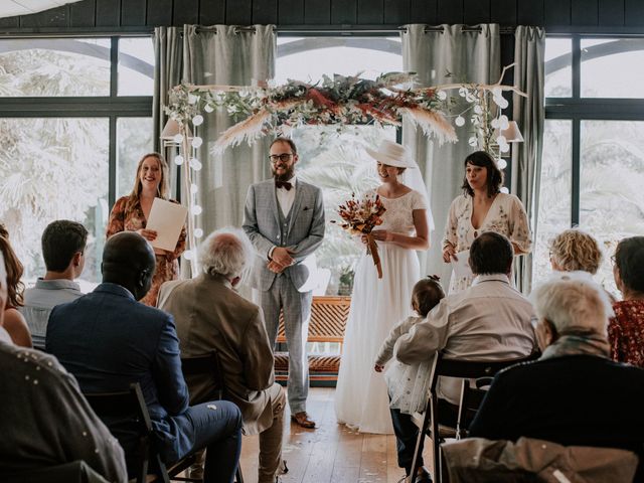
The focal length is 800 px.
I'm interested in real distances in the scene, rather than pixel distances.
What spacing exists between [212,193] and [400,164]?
221 centimetres

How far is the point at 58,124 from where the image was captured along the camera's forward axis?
7.23 metres

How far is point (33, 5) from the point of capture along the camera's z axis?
7008 mm

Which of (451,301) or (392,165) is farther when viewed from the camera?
(392,165)

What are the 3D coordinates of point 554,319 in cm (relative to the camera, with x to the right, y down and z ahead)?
(62, 21, 214)

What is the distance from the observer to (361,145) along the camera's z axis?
6965 mm

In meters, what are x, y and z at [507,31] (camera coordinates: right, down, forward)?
(1.57, -1.78, 6.79)

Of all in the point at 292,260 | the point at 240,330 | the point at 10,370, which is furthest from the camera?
the point at 292,260

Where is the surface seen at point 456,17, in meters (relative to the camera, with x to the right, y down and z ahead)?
(1.15, -1.92, 6.86)

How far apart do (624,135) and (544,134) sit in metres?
0.70

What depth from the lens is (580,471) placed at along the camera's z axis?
6.39 feet

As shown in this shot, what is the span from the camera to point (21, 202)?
23.6ft

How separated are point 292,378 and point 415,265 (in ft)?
3.59

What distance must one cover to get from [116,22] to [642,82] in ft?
15.2

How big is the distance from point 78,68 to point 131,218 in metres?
2.67

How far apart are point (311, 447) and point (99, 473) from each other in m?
3.04

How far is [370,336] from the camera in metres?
5.12

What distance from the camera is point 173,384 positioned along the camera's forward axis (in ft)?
8.56

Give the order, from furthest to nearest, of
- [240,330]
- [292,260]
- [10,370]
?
[292,260] → [240,330] → [10,370]

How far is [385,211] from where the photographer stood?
516cm

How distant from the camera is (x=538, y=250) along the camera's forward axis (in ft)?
22.6

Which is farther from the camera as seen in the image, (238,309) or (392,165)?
(392,165)

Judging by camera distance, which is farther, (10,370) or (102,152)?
(102,152)
